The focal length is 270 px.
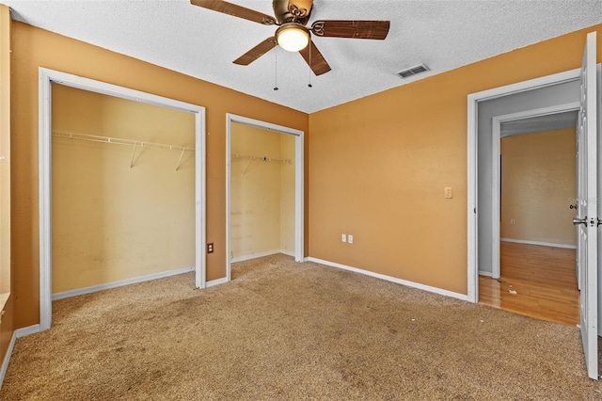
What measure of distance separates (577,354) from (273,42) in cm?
312

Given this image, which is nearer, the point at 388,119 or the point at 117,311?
the point at 117,311

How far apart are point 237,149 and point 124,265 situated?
2.39 metres

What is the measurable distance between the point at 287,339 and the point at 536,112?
403 centimetres

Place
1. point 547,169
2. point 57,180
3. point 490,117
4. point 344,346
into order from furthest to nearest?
1. point 547,169
2. point 490,117
3. point 57,180
4. point 344,346

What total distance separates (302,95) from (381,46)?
1471mm

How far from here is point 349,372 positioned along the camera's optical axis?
1.73 m

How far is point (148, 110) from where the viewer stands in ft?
12.0

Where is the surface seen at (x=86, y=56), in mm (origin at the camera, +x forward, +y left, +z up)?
(2514, 2019, 1356)

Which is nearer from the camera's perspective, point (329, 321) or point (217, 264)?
point (329, 321)

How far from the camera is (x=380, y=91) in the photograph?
3.67 metres

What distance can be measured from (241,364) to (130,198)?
2763mm

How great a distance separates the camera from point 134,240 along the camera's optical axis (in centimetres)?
356

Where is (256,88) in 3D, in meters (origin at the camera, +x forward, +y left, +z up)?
(3.56, 0.59, 1.49)

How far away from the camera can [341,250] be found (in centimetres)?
418

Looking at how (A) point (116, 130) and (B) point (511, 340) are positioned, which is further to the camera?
(A) point (116, 130)

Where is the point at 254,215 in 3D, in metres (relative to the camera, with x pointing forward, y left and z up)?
(4.86, 0.85, -0.26)

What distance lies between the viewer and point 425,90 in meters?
3.24

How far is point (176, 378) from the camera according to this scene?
167 cm

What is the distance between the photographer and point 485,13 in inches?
82.4

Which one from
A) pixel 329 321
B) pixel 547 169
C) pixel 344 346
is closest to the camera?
pixel 344 346

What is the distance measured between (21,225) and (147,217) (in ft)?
4.89

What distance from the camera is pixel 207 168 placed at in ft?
11.0
